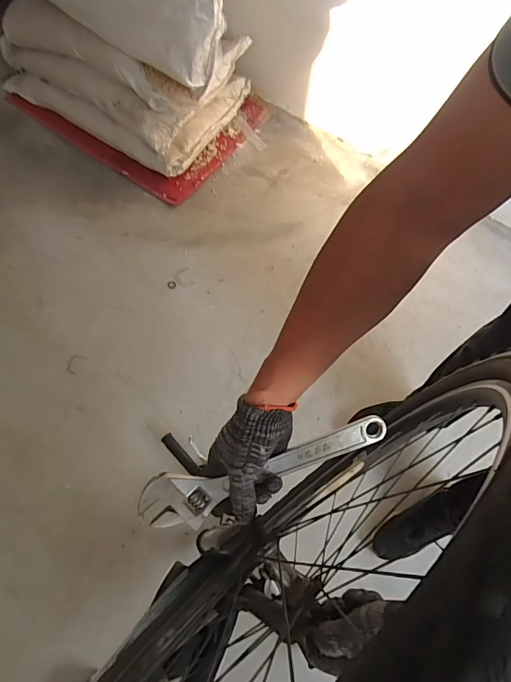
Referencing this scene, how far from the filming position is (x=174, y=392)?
114.9 centimetres

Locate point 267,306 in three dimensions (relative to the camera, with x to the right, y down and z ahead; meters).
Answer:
(0.036, -0.106, 1.226)

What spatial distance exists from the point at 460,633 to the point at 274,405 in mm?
282

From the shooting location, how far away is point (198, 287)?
50.24 inches

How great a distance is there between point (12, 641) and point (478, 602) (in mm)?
1217

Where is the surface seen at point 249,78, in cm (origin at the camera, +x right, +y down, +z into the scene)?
(-2.3, -92.0, 141.1)

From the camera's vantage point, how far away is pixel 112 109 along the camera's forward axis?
125.3 cm

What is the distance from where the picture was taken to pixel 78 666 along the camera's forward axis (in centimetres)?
93.8

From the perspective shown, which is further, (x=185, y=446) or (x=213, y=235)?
(x=213, y=235)

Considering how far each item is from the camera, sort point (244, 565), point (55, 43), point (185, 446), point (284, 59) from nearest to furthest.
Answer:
point (244, 565), point (185, 446), point (55, 43), point (284, 59)

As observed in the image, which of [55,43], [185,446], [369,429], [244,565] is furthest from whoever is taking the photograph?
[55,43]

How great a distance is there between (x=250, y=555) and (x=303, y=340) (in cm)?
44.8

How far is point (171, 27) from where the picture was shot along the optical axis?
0.990m

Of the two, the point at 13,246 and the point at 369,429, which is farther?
the point at 13,246

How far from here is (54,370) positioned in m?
1.167

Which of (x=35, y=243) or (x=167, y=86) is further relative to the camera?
(x=35, y=243)

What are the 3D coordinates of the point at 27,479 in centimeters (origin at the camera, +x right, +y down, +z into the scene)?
(-61.0, 37.0, 107.7)

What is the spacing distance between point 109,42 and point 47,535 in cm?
130.7

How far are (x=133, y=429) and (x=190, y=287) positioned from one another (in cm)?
45.9

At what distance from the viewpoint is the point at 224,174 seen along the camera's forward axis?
1410mm

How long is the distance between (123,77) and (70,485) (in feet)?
3.738

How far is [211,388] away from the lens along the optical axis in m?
1.150

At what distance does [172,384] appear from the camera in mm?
1159
